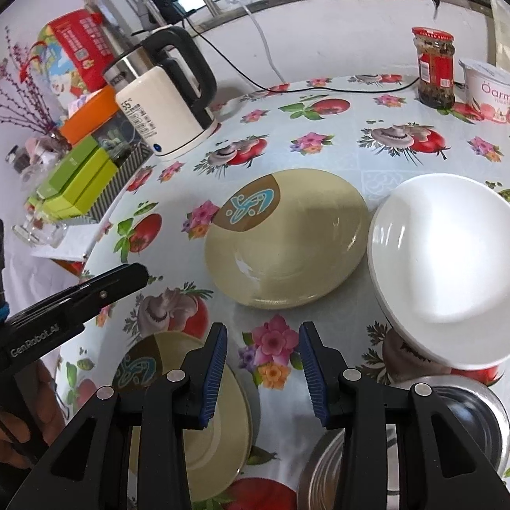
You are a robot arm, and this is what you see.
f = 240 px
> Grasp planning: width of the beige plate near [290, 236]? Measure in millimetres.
Approx. 147mm.
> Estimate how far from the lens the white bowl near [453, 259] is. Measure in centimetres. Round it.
Approx. 12cm.
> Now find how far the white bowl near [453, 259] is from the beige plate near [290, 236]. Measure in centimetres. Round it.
Approx. 14cm.
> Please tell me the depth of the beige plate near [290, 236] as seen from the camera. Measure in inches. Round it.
Approx. 8in.
